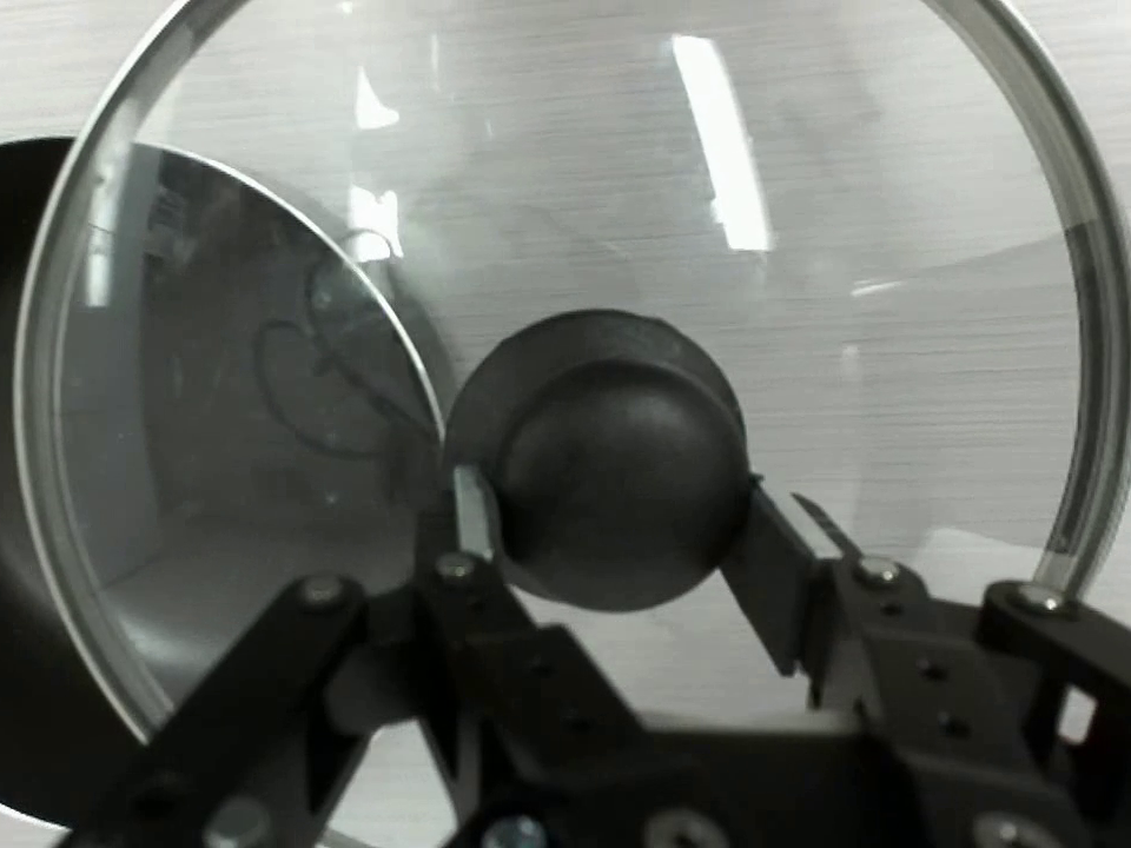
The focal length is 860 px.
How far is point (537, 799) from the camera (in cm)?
8.4
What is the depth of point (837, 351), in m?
0.360
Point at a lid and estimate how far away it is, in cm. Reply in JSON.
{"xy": [381, 178], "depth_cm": 36.9}
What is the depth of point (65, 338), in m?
0.206
